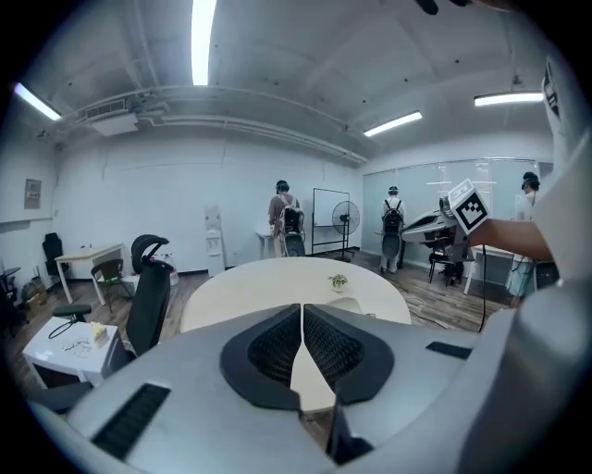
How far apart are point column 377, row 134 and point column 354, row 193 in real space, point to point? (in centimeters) ~186 centimeters
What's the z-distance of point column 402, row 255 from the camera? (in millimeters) ~2595 millimeters
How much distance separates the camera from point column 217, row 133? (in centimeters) ~216 centimeters
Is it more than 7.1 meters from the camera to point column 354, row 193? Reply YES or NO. NO
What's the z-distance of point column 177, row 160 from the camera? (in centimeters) ~189 centimeters
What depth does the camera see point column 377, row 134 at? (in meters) ~3.07 meters
